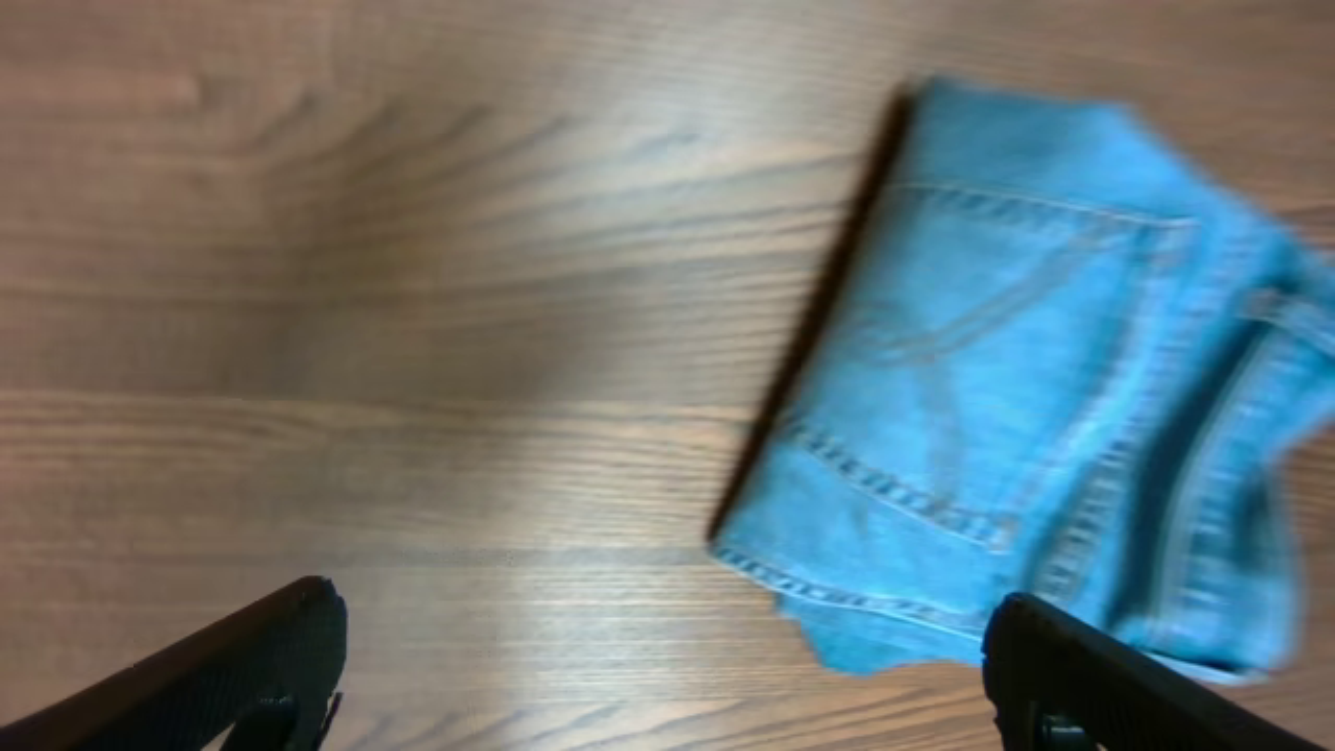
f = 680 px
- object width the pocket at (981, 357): 12.3 cm
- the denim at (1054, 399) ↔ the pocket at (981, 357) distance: 3.6 cm
